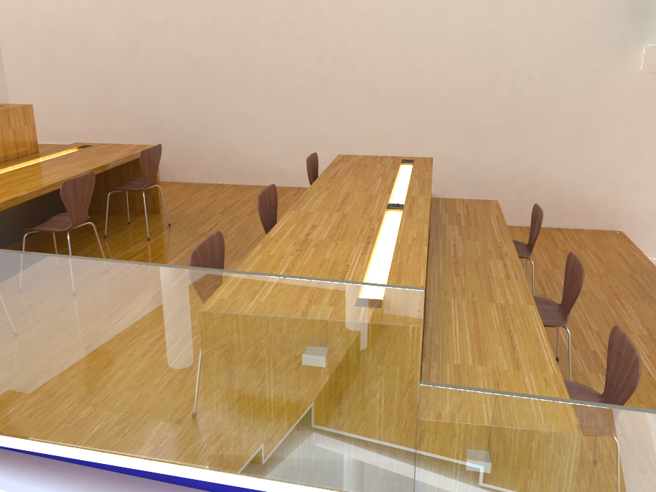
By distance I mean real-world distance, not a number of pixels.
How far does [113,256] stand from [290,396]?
286cm

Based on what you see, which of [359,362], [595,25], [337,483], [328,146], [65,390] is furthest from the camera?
[328,146]

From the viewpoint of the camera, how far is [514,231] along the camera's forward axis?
20.8ft

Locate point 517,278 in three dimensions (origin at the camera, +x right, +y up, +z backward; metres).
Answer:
(1.00, -0.17, -3.37)

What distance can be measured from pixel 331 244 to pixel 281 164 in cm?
399

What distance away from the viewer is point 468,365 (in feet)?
8.04

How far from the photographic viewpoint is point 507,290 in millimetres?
3201

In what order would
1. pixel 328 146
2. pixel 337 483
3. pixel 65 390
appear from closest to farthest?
pixel 337 483
pixel 65 390
pixel 328 146

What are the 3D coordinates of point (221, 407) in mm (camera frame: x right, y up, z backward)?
(-371, -561, -2216)

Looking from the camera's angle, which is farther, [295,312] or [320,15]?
[320,15]

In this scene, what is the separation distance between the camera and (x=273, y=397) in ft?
7.06

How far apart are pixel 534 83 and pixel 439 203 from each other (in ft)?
6.65

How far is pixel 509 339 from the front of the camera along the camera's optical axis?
2.67 meters

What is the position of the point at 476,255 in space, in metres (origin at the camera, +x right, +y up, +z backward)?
(0.87, -0.06, -3.72)

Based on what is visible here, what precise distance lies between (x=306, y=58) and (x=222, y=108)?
102cm

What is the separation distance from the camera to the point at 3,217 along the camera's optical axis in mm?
4745

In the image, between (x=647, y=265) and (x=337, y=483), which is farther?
(x=647, y=265)

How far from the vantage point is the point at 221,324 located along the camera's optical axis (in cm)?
212

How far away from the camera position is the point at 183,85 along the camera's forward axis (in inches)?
262

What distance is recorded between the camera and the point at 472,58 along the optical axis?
20.1 feet

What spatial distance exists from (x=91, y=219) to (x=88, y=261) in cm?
358

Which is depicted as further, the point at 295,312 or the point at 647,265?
the point at 647,265

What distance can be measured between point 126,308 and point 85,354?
0.88 ft
